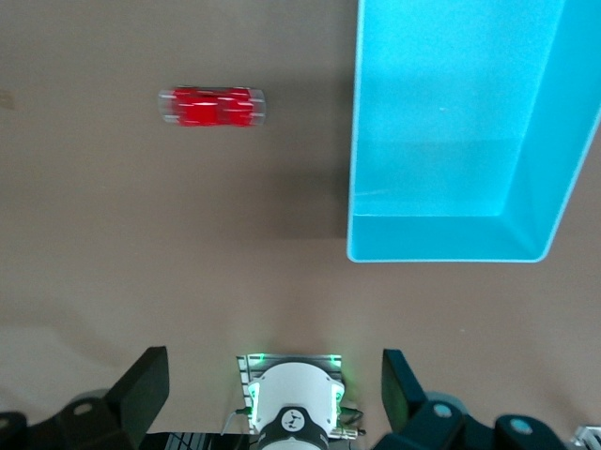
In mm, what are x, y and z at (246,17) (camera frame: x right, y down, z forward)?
(-63, -233, 401)

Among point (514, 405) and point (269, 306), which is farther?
point (514, 405)

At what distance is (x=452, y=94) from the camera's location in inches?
17.26

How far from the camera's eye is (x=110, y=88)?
0.441 m

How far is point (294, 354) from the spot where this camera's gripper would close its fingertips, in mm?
549

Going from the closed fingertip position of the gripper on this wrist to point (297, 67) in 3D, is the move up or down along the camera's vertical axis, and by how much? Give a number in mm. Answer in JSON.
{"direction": "up", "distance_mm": 246}

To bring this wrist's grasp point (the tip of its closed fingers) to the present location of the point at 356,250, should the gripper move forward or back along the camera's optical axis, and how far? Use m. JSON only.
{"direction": "forward", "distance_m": 0.290}

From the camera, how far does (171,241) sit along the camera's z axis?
0.552 m

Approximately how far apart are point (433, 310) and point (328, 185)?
294mm

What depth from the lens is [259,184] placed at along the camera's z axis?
1.645 feet

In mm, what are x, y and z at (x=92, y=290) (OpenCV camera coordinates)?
(-353, 107, 606)

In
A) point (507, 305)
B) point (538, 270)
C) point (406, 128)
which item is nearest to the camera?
point (406, 128)

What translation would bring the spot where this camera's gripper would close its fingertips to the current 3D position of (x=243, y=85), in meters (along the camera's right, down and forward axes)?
(-0.060, -0.230, 0.273)

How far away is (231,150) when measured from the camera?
47.8cm

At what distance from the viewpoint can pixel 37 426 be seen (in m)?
0.107

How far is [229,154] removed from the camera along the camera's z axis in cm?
48.0

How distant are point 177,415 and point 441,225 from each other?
683mm

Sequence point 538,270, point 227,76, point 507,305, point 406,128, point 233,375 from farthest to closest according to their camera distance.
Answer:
point 233,375, point 507,305, point 538,270, point 406,128, point 227,76

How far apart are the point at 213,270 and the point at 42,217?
10.35 inches

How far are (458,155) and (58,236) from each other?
595mm

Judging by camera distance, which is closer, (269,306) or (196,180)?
(196,180)

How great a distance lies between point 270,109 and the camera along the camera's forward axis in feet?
1.477

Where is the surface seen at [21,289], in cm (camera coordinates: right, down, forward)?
(-47.7, 10.6, 60.9)

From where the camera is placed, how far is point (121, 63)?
426mm

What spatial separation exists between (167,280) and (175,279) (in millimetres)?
13

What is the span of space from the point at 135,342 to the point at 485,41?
0.719 m
